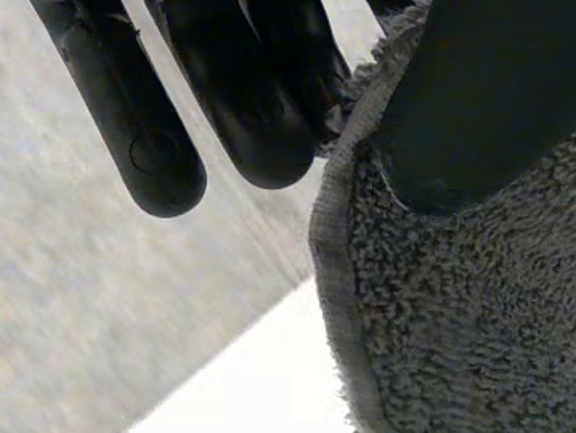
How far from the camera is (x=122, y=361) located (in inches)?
29.14

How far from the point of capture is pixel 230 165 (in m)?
0.776

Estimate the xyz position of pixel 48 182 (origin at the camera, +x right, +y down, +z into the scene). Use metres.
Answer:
(-0.255, -0.038, 0.702)

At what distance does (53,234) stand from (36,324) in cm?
9.8

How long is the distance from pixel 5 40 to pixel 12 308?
0.925ft

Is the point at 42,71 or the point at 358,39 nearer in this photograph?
the point at 42,71

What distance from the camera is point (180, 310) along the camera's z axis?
2.497 feet

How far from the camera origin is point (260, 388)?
665 millimetres

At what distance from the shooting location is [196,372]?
2.529ft

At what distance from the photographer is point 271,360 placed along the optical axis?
0.701 m

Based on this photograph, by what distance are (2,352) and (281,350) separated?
0.293 m

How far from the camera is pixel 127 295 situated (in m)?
0.738

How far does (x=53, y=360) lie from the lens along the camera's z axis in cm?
71.4

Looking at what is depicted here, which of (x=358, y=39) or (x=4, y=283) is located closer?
(x=4, y=283)

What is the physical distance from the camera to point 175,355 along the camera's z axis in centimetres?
76.1

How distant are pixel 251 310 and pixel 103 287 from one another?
0.177m

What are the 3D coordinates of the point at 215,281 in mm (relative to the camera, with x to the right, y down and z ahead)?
(-85, 78, 775)

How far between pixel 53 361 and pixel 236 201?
269 millimetres

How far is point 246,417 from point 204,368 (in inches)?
5.77

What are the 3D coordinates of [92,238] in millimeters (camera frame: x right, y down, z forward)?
(-215, 23, 721)
